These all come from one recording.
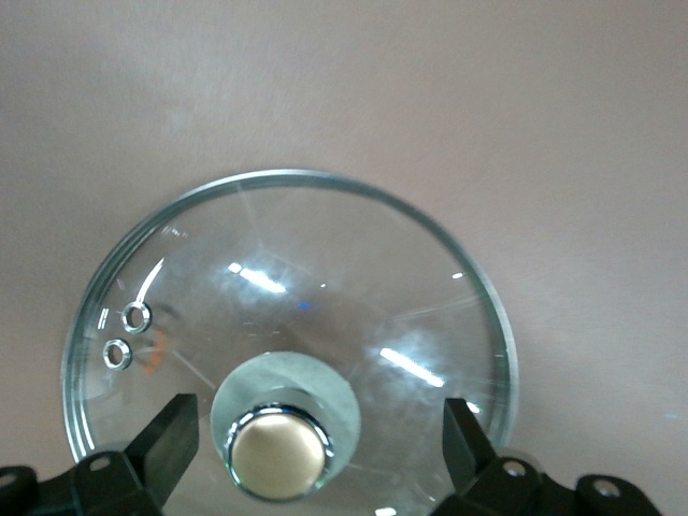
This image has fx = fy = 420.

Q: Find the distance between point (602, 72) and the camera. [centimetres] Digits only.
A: 22.2
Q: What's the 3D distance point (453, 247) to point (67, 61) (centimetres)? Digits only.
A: 22.0
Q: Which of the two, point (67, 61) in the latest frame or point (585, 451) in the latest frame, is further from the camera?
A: point (585, 451) in the latest frame
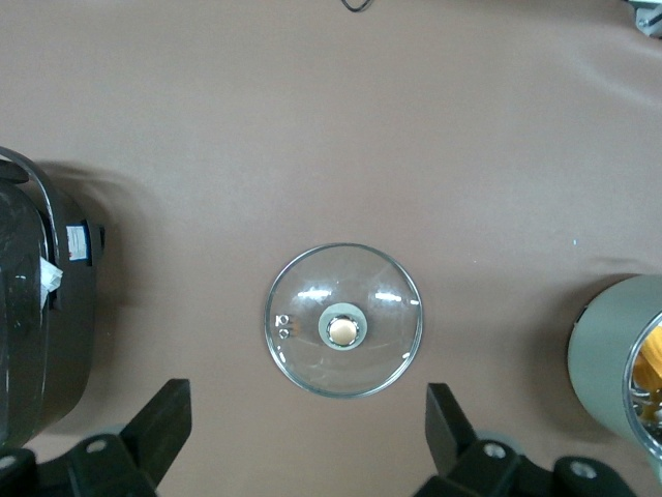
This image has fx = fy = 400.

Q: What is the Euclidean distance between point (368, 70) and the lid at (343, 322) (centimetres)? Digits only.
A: 37.2
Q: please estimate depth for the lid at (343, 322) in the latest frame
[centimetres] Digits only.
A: 56.0
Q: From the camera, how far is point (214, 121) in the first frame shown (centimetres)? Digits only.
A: 21.4
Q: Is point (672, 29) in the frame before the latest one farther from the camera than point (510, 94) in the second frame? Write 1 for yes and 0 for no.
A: 0
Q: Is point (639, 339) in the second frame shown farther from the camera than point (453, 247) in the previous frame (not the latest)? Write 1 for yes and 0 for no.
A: 1
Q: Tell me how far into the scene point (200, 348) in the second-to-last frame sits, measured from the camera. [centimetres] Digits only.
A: 22.6
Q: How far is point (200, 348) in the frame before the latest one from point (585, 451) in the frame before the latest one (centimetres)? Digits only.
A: 23.1
